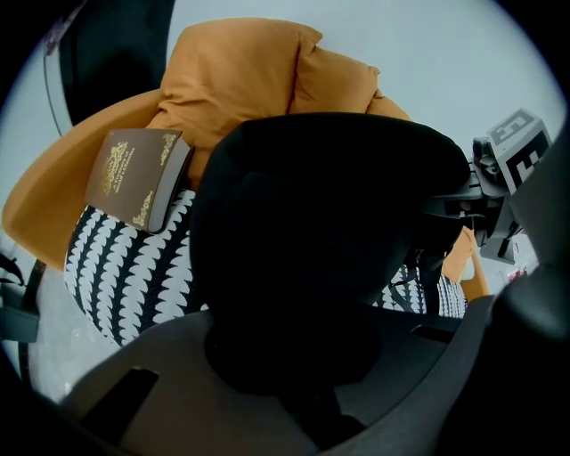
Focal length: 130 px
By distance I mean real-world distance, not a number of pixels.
Input: Kindly provide the distance between the spot at pixel (x=163, y=214) and the spot at pixel (x=213, y=133). Round it. Write numbers in words.
Output: Seventeen centimetres.
Input: Is it the spot at pixel (x=191, y=298) or the spot at pixel (x=163, y=214) that's closer to the camera?
Output: The spot at pixel (x=191, y=298).
Input: how far away is the spot at pixel (x=213, y=133) from the camera in this shot
Round it. Write numbers in words.
Output: Twenty centimetres.
Input: Does the spot at pixel (x=165, y=259) appear deeper in the image than the spot at pixel (x=199, y=145)? Return a boolean.
Output: False
Input: What depth would a depth sensor at the camera report for the spot at pixel (x=233, y=109)? Round it. Write numbers in words.
Output: Nineteen centimetres.
